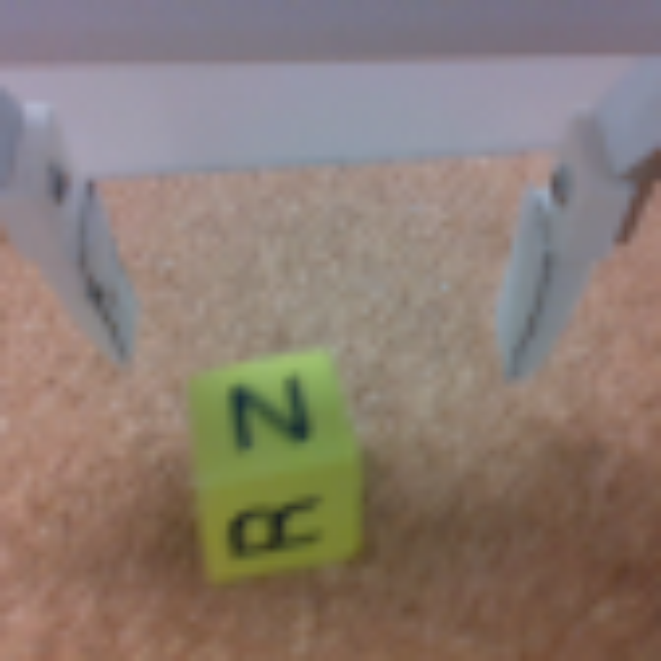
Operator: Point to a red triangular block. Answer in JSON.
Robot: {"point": null}
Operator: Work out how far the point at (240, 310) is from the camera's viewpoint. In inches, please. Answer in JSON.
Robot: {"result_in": 10.2}
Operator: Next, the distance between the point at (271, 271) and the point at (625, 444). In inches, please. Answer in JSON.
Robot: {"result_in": 4.8}
